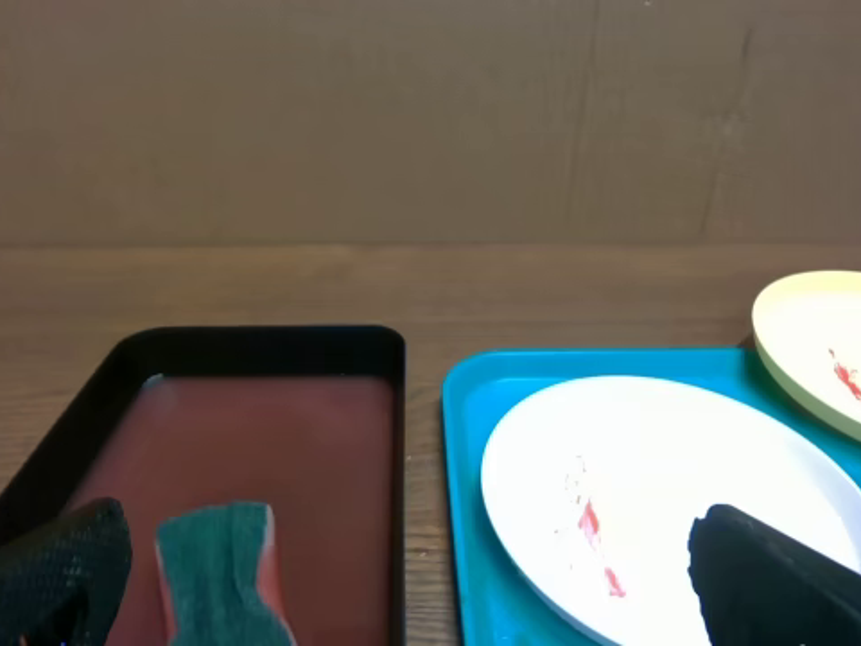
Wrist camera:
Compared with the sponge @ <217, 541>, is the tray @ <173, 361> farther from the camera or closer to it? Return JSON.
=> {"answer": "farther"}
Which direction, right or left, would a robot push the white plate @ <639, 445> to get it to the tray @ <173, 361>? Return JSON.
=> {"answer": "left"}
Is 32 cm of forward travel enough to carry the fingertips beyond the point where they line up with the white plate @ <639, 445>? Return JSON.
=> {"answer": true}
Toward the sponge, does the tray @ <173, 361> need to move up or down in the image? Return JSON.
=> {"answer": "down"}
